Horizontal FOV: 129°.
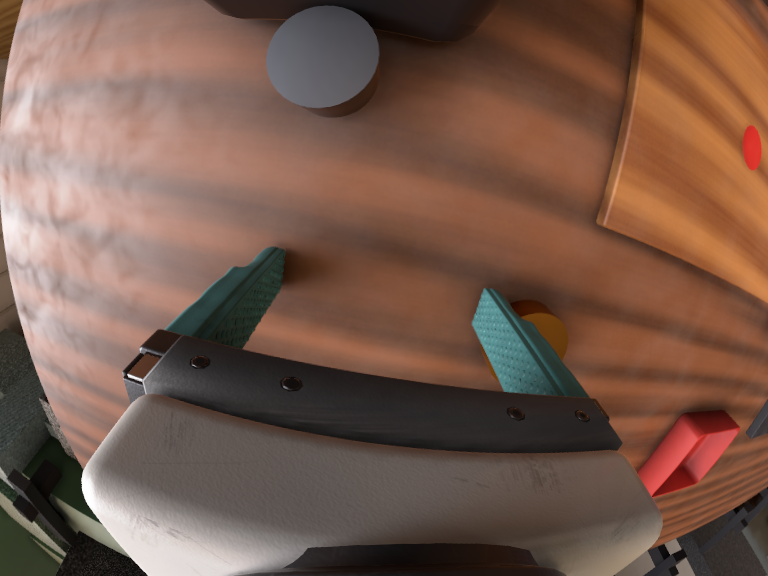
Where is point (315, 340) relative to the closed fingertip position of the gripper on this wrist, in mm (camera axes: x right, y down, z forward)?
(-41, 31, 15)

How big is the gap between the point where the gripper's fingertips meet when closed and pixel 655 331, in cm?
21.4

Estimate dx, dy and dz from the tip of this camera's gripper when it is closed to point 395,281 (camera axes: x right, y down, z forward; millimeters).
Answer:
(7, -4, 1)

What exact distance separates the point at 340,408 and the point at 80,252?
9.50 inches

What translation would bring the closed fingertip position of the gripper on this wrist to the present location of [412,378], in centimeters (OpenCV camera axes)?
(1.9, 5.8, 2.6)

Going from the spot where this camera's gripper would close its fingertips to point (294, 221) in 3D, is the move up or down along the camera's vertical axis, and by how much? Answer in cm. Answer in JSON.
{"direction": "up", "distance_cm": 3.5}

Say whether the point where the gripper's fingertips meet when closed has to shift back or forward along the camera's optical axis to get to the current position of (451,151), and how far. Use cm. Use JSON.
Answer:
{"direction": "back", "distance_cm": 2.6}

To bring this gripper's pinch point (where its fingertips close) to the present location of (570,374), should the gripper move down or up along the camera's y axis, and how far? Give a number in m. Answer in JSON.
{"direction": "down", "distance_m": 0.032}

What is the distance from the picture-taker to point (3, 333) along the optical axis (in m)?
0.750

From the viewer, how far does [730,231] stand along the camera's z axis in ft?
0.530

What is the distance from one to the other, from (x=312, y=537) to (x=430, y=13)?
14.7 centimetres

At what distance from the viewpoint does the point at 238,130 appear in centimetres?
15.3

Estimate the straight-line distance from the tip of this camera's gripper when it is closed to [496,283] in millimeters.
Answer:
65

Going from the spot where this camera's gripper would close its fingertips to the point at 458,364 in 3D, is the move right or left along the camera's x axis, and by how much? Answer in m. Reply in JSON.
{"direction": "right", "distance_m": 0.048}

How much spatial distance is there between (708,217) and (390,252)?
0.227m

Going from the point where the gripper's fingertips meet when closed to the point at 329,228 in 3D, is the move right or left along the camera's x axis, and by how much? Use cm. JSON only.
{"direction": "left", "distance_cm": 2.8}

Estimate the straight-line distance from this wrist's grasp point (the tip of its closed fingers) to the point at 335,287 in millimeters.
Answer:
26

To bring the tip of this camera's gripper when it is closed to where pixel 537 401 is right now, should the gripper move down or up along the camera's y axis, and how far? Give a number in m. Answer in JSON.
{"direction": "down", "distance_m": 0.028}

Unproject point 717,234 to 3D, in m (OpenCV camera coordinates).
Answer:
(0.245, -0.039, 0.163)

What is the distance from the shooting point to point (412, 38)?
13.6 centimetres
